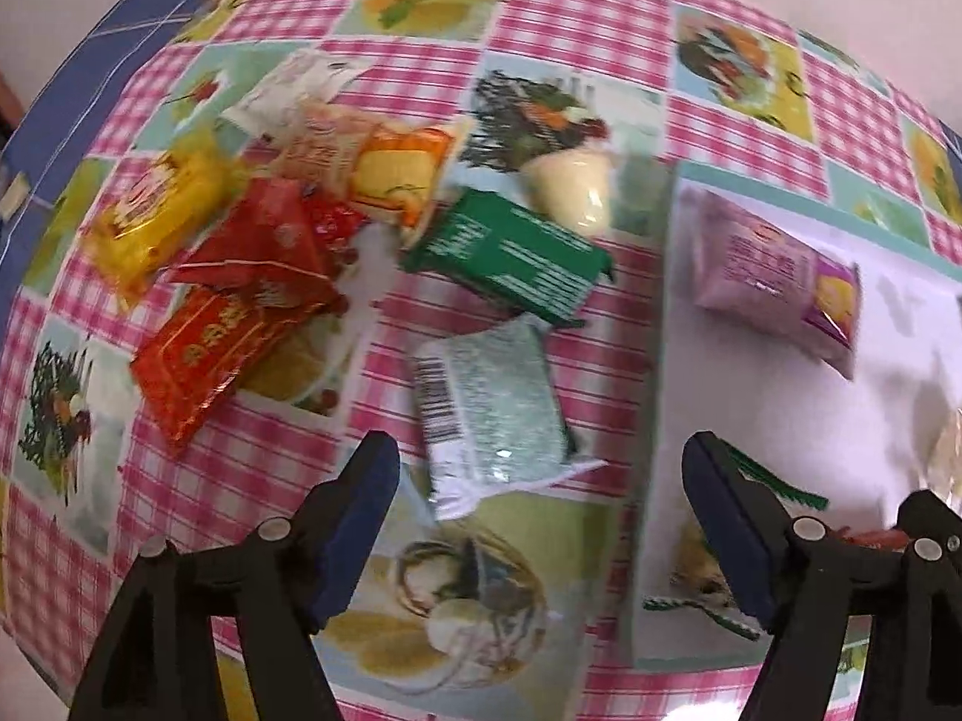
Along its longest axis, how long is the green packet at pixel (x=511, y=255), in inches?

That's around 2.9 inches.

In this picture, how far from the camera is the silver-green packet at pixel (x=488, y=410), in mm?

That's 161 millimeters.

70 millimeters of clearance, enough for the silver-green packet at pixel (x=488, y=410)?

yes

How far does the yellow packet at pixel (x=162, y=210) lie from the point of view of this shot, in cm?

16.0 centimeters or so.

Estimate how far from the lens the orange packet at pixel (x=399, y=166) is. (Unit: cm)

Estimated at 18.2 centimeters.

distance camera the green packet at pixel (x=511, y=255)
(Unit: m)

I'd estimate 0.184 meters.

